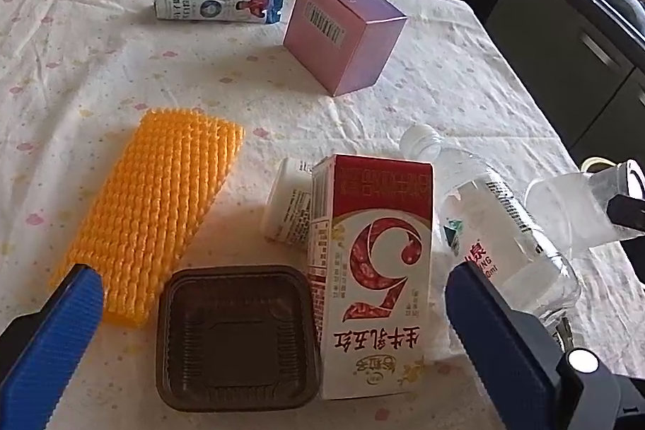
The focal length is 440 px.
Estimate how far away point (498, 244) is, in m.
0.206
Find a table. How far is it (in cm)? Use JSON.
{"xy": [5, 139], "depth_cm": 25.2}
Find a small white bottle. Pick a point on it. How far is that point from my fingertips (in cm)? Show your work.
Where the fingertips would meet: pixel (268, 266), depth ≈ 13.1 cm
Small white bottle: pixel (289, 199), depth ≈ 23.4 cm
Ahead = object depth - fingertip depth = 23.4 - 13.1 = 10.3 cm
Right of the fingertips ≈ 1.1 cm
Down from the fingertips ≈ -0.9 cm
Straight-line distance = sqrt(ahead^2 + right^2 + down^2) = sqrt(10.3^2 + 1.1^2 + (-0.9)^2) = 10.4 cm
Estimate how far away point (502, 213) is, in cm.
21.6
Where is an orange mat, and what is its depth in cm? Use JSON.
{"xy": [153, 217], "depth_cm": 21.0}
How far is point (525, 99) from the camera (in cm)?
45.8
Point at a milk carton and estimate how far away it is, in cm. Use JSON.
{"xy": [376, 274], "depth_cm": 18.7}
